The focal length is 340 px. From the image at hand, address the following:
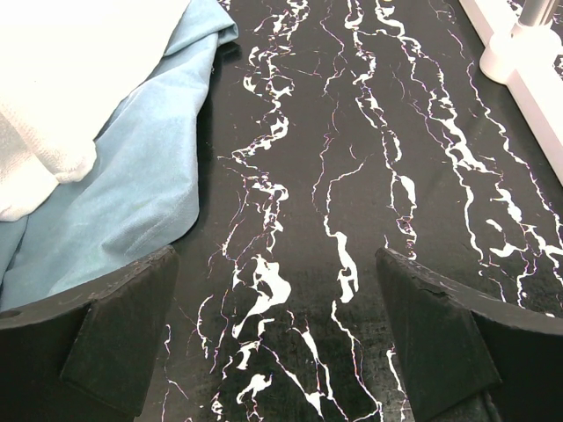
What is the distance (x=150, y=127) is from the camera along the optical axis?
0.280 m

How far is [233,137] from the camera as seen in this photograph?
12.35 inches

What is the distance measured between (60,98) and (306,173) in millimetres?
206

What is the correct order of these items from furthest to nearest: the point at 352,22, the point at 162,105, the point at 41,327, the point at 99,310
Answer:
1. the point at 352,22
2. the point at 162,105
3. the point at 99,310
4. the point at 41,327

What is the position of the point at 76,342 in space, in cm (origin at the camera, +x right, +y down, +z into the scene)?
(-4.6, 2.9, 7.5)

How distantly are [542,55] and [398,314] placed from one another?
0.997ft

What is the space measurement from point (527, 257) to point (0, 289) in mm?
361

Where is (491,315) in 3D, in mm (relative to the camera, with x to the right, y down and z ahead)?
(49, 24, 80)

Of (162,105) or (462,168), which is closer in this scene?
(462,168)

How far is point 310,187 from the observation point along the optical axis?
0.275m

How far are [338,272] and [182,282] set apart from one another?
0.357 ft

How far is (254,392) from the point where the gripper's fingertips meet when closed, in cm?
9.9

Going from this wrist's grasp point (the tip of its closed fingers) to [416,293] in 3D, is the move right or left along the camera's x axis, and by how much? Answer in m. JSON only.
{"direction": "right", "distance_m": 0.045}

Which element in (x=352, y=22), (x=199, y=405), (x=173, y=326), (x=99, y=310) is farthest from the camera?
(x=352, y=22)

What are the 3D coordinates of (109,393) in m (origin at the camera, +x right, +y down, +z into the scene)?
(-0.046, 0.048, 0.091)

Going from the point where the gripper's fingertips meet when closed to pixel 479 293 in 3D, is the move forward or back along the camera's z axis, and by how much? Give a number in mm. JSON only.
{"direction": "back", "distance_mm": 52}

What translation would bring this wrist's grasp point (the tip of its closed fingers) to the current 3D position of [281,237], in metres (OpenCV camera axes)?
(0.001, -0.002, 0.104)

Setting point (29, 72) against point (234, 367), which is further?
point (29, 72)

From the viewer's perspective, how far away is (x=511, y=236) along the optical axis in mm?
236

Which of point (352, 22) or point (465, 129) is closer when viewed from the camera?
point (465, 129)

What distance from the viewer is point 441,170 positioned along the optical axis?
27.2cm

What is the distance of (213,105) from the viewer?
13.43 inches

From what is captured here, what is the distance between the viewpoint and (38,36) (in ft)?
0.859

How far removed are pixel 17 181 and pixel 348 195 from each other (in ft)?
0.858

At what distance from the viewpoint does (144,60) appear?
35.5 cm

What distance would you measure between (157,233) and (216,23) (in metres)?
0.262

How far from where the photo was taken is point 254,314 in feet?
0.734
